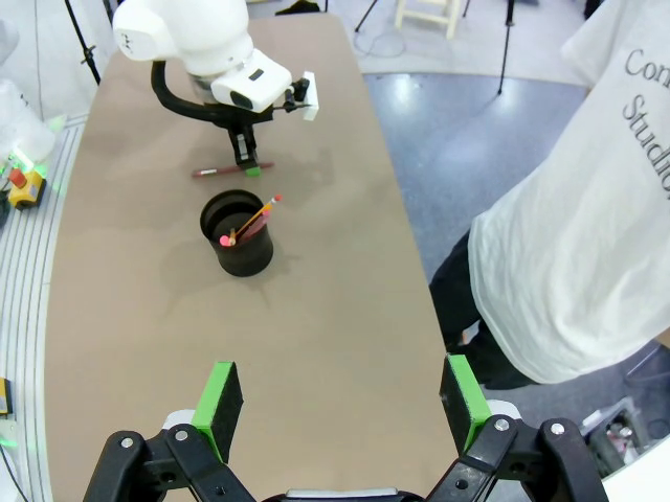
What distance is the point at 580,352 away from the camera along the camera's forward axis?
1.478 feet

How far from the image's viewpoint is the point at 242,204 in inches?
19.04

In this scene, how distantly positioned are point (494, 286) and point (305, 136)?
412 mm

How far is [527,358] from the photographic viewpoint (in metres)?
0.564

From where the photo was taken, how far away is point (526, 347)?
1.816 feet

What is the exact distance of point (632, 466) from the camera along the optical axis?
411mm

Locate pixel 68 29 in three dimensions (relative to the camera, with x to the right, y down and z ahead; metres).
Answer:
(-0.913, -0.785, 0.889)

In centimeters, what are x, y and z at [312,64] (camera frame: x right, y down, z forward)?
(-5.0, -41.6, 73.7)

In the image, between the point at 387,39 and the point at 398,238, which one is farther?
the point at 387,39

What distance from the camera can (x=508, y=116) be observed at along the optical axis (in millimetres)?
2031

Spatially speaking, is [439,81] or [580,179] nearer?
[580,179]

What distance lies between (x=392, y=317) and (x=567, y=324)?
25.1 cm

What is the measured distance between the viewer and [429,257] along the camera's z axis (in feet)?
5.256

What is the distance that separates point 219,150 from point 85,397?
1.510 ft

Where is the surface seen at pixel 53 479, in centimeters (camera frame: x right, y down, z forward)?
(-41.3, 32.3, 37.5)

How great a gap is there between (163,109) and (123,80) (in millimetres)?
190

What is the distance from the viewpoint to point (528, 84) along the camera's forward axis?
2.201m

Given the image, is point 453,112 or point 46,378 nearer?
point 46,378

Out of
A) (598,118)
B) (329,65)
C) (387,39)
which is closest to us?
(598,118)

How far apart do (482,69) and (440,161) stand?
0.987 meters

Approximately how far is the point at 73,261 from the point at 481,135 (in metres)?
2.006

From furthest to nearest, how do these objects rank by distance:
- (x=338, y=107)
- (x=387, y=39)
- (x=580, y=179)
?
(x=387, y=39) → (x=338, y=107) → (x=580, y=179)

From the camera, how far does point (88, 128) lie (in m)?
0.649
